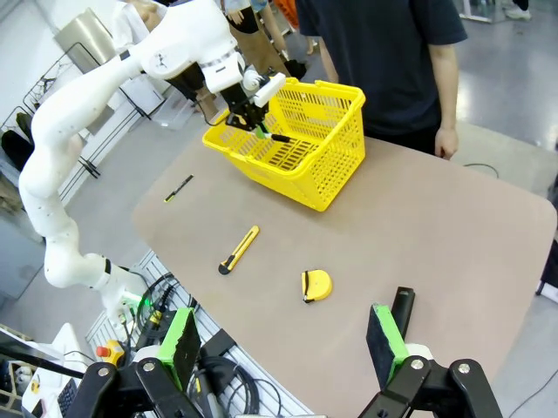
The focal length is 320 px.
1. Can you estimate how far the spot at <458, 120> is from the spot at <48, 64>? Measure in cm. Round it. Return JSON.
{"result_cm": 422}
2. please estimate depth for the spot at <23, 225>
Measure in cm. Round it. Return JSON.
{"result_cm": 288}
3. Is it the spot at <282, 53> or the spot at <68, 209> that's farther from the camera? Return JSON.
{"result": "spot at <68, 209>"}
